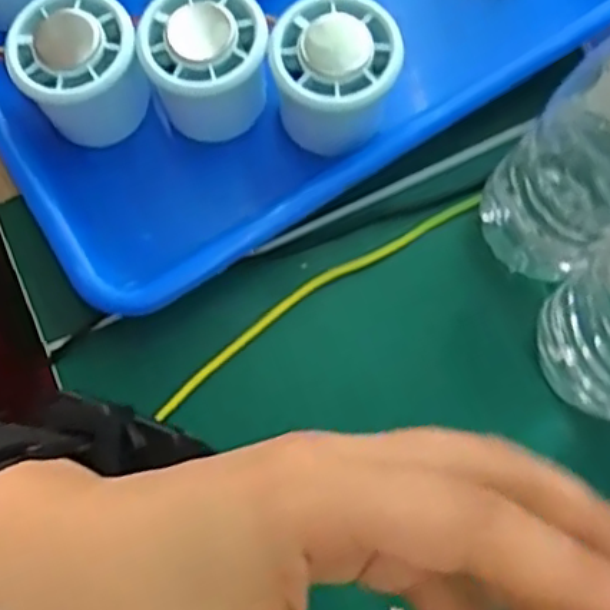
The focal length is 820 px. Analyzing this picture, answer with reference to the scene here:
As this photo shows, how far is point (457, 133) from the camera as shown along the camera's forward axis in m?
0.389

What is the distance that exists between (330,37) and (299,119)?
5.9 cm

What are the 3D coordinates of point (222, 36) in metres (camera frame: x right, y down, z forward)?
(-0.035, -0.115, 0.340)

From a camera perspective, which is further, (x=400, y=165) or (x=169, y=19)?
(x=400, y=165)

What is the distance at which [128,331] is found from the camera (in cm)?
37.6

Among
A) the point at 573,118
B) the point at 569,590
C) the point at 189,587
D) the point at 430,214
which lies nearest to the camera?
the point at 569,590

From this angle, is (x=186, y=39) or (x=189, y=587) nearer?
(x=189, y=587)

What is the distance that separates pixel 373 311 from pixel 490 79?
119mm

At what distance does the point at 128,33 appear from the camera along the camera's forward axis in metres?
0.342

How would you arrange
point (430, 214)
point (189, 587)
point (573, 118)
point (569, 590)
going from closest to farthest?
1. point (569, 590)
2. point (189, 587)
3. point (573, 118)
4. point (430, 214)

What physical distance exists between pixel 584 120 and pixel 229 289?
6.75 inches

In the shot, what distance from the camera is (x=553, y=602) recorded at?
0.171 metres

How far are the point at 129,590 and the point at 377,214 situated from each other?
0.752 ft

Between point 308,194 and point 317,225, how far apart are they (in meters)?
0.033

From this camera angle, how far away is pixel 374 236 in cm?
38.0

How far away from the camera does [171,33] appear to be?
1.111 feet

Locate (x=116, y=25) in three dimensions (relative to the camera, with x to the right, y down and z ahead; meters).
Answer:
(-0.083, -0.123, 0.345)

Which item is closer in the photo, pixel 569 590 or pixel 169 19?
pixel 569 590

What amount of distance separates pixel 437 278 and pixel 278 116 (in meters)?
0.109

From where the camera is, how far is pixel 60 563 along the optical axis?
210 mm

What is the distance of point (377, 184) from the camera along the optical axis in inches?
15.30

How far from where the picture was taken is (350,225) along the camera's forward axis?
15.23 inches

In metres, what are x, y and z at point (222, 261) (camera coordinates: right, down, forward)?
(-0.036, -0.019, 0.351)
